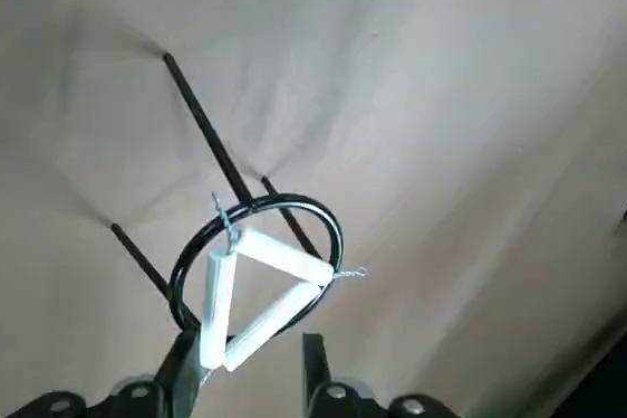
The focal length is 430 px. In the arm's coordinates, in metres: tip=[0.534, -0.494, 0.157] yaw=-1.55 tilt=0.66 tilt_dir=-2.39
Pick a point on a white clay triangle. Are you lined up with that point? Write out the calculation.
White clay triangle: at (275, 257)
Going straight down, the gripper lands at: (150, 170)
Gap right in the image ≈ 0.021 m
Gap up in the image ≈ 0.020 m, after correcting for the viewing angle (in raw pixels, the point is below the landing spot)
Image right, in the arm's axes = (cos(yaw), sin(yaw)) = (cos(-1.55), sin(-1.55)) = (0.021, -1.000)
Image up, in the arm's axes = (-sin(yaw), cos(yaw)) = (1.000, 0.021)
Move = gap right × image right + gap up × image up = 0.021 × (0.021, -1.000) + 0.020 × (1.000, 0.021) = (0.020, -0.021) m
Goal = tip + move = (0.534, -0.494) + (0.020, -0.021) = (0.554, -0.515) m
Length of the move = √(0.020² + (-0.021)²) = 0.029 m
Lined up (within 0.02 m)? 0.029 ≥ 0.02, so no
